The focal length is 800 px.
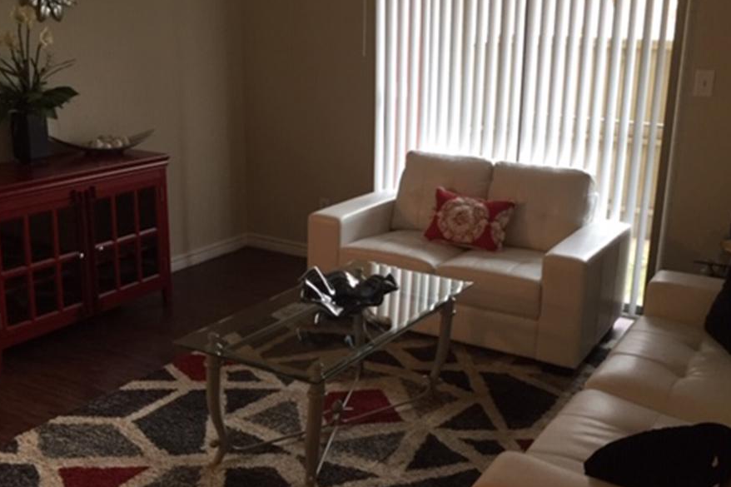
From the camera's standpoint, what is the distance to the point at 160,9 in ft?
15.3

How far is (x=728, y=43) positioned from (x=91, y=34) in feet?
10.6

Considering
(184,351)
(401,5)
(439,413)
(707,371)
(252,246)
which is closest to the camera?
(707,371)

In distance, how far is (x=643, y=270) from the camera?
170 inches

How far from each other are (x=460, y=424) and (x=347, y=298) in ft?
2.26

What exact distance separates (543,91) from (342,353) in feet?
7.52

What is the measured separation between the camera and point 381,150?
4950mm

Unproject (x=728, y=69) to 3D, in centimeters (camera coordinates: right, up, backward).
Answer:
(174, 83, -373)

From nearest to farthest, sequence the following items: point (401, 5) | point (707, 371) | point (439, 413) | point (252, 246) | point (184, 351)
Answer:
point (707, 371)
point (439, 413)
point (184, 351)
point (401, 5)
point (252, 246)

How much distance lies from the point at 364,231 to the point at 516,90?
1.17 m

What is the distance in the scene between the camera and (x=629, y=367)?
2635mm

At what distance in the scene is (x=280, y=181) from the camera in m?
5.42

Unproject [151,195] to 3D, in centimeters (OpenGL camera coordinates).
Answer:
(-111, 25, -423)

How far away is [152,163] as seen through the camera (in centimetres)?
417

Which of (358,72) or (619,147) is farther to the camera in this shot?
(358,72)

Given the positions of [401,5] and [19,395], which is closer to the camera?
[19,395]

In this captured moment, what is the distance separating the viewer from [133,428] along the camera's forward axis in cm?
308

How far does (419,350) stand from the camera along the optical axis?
12.6 ft

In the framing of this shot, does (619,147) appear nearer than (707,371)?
No

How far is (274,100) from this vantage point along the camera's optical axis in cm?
530

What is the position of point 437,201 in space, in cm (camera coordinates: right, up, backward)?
(38, 22, -421)

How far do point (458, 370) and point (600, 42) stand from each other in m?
1.86

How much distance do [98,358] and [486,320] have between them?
1806 millimetres
